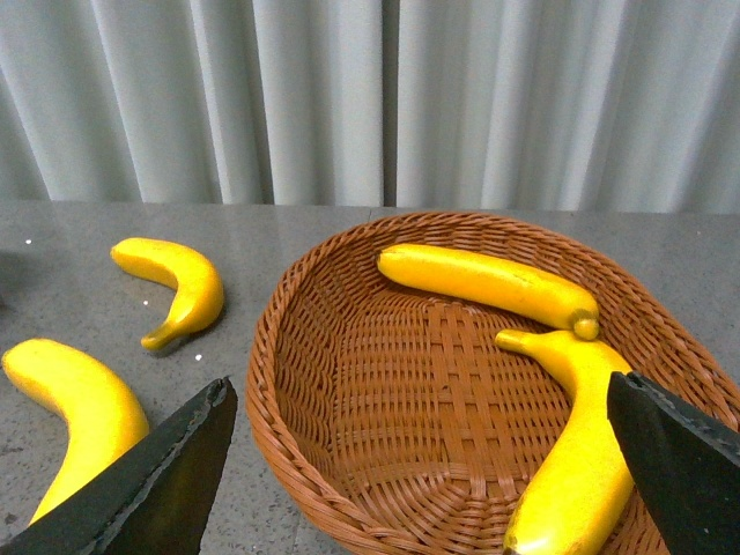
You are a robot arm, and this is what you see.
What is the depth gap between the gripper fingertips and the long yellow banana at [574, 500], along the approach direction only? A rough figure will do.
~5 cm
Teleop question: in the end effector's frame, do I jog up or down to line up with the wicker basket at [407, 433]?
down
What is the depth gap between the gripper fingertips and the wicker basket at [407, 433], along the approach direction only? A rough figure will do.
~12 cm
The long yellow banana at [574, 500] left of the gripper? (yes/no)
no
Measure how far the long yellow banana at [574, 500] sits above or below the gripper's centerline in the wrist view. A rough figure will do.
11 cm down
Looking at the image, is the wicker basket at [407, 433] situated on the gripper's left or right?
right
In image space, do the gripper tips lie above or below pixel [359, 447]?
above
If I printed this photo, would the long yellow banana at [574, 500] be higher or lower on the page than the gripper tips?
lower
